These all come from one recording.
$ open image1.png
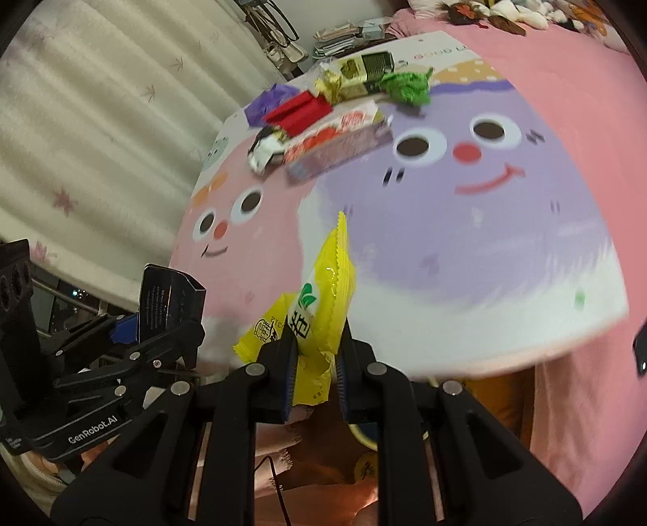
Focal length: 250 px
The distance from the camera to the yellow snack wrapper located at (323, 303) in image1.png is 3.9 inches.
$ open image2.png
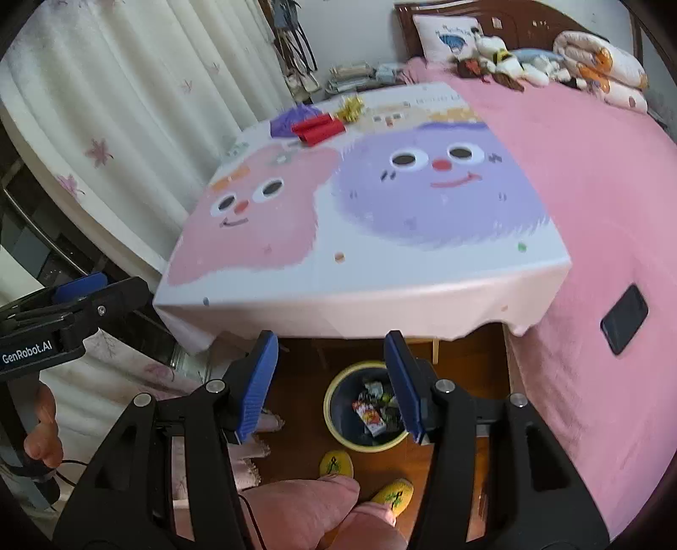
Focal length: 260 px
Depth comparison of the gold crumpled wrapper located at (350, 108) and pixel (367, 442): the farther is pixel (367, 442).
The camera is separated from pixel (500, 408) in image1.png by 19.6 inches.
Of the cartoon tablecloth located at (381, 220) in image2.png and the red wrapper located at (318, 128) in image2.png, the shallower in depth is the cartoon tablecloth.
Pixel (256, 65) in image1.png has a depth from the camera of 34.9 inches.
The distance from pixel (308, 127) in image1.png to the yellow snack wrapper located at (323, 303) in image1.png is 14.8 inches.
